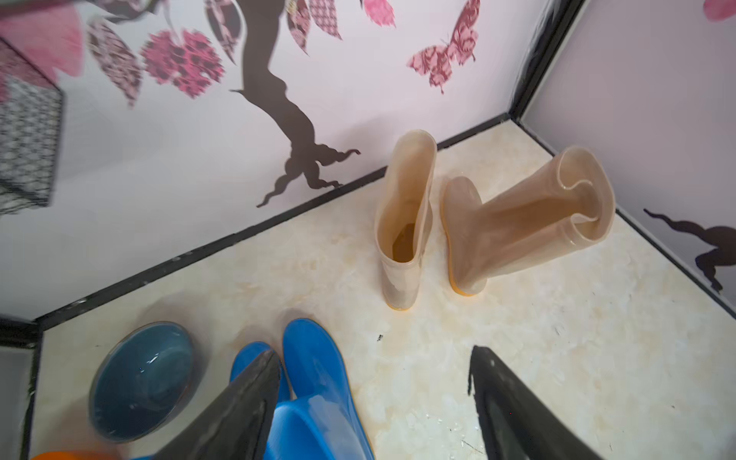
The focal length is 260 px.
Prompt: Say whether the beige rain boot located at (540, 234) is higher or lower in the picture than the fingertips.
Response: Higher.

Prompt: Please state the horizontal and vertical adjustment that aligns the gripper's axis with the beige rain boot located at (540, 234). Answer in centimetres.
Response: Right: 19.0 cm, then down: 5.5 cm.

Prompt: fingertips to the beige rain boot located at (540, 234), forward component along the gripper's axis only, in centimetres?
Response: 18.8 cm.

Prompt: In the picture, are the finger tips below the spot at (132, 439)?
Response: No.

